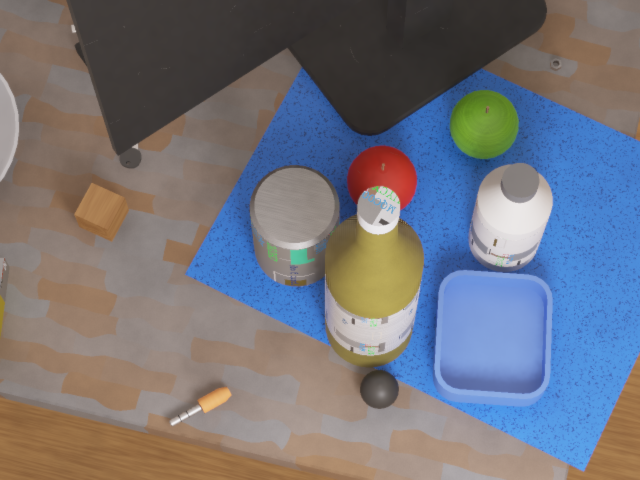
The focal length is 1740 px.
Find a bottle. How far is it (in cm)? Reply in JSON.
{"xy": [509, 217], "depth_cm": 141.5}
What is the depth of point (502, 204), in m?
1.411
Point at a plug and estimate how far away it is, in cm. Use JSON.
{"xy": [204, 404], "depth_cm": 147.0}
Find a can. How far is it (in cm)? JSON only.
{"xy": [293, 223], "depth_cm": 141.9}
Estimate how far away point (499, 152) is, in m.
1.524
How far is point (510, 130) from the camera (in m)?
1.514
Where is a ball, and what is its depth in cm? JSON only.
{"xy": [379, 389], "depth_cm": 145.4}
